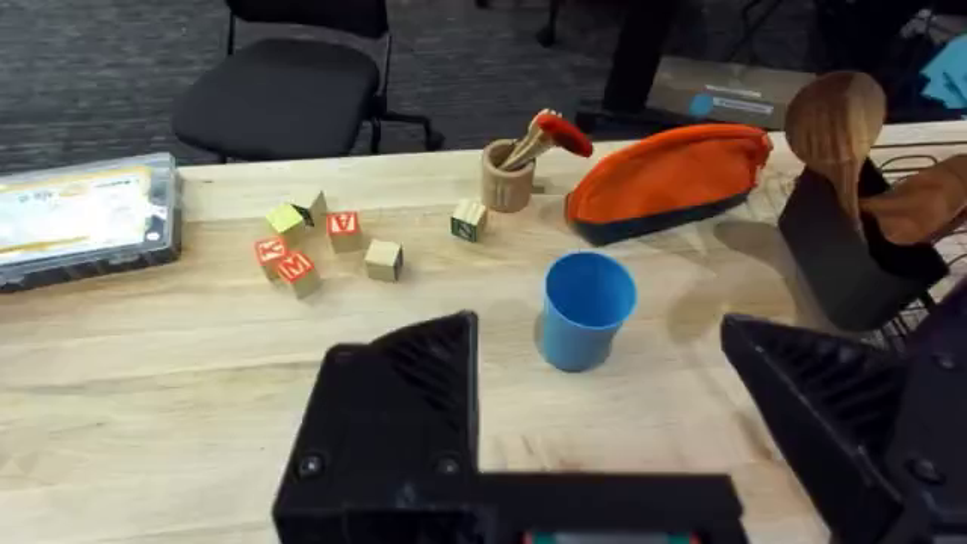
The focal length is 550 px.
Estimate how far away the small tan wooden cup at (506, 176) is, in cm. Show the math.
Physical size ≈ 5.6 cm
Opposite edges: (482, 176), (534, 176)
Size in pixels = 534 − 482 = 52 px
Depth = focal length × physical size / size in pixels = 550 × 5.6 / 52 = 59.2 cm
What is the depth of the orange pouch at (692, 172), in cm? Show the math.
Physical size ≈ 23.1 cm
Opposite edges: (566, 206), (768, 153)
Size in pixels = √((768 − 566)² + (206 − 153)²) = 209 px
Depth = focal length × physical size / size in pixels = 550 × 23.1 / 209 = 60.8 cm
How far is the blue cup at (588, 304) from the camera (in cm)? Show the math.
Physical size ≈ 10.7 cm
Opposite edges: (585, 369), (592, 252)
Size in pixels = √((592 − 585)² + (369 − 252)²) = 117 px
Depth = focal length × physical size / size in pixels = 550 × 10.7 / 117 = 50.3 cm
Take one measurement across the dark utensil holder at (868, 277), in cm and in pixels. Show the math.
Physical size ≈ 14.7 cm
Opposite edges: (779, 220), (910, 302)
Size in pixels = √((910 − 779)² + (302 − 220)²) = 155 px
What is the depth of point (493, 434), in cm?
48.5
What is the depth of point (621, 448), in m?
0.481
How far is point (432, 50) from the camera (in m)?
2.251
